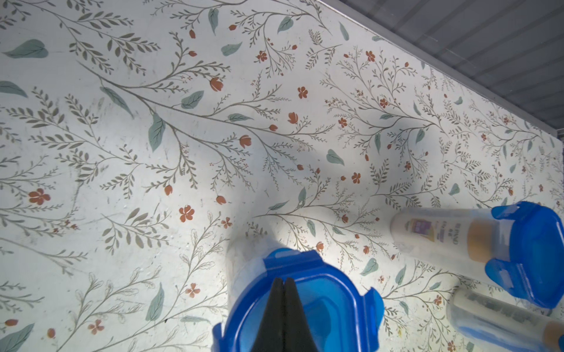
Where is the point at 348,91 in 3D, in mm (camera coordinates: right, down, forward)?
(105, -122, 305)

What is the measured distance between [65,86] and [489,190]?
26.40 inches

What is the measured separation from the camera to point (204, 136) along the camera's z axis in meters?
0.23

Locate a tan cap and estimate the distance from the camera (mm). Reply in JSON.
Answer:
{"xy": [481, 240], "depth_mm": 201}

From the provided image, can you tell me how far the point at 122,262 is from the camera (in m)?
0.20

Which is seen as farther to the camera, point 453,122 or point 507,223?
point 453,122

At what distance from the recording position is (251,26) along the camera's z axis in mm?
265

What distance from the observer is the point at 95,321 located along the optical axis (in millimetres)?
190

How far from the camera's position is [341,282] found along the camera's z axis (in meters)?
0.11

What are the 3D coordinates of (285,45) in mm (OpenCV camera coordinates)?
(7, -172, 279)

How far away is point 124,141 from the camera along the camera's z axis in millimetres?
210

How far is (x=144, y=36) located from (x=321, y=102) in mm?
229

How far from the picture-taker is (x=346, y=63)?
0.31m

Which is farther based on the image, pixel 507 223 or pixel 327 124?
pixel 327 124

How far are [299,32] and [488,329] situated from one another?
486 mm

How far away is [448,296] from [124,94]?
545mm

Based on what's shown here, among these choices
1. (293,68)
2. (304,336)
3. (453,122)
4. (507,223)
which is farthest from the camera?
(453,122)

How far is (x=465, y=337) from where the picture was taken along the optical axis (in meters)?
0.34
